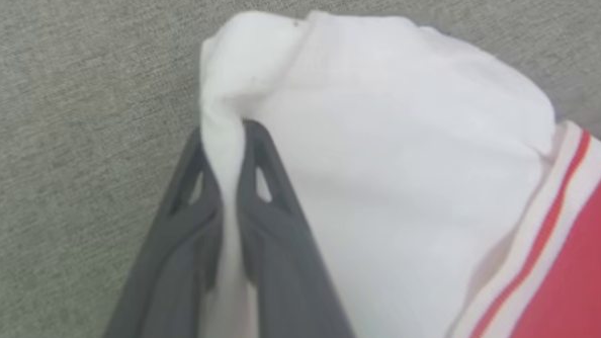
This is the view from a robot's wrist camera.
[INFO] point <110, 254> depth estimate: 14.9 centimetres.
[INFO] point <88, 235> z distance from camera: 14.9 centimetres.
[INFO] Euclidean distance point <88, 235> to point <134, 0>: 8.0 centimetres.
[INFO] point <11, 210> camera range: 14.5 centimetres.
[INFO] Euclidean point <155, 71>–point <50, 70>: 3.4 centimetres.
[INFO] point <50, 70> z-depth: 15.4 centimetres.
